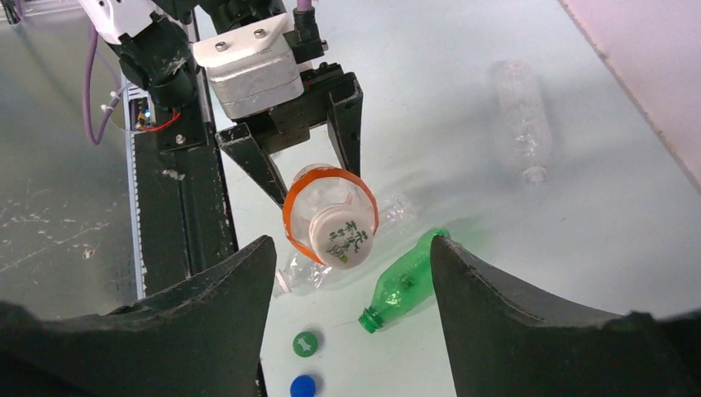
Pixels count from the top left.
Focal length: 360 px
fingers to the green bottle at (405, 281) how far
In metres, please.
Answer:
Something like 0.314 m.
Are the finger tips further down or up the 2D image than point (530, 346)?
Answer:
The finger tips are further up in the 2D image.
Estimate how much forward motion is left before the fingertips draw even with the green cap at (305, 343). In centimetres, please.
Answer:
I'd say 5.8 cm.
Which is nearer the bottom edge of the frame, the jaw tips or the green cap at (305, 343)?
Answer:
The green cap at (305, 343) is closer to the bottom edge than the jaw tips.
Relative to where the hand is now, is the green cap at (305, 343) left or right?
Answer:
Left, as far as I can tell.
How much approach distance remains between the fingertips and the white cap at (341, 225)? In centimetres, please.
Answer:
1.7 cm forward.
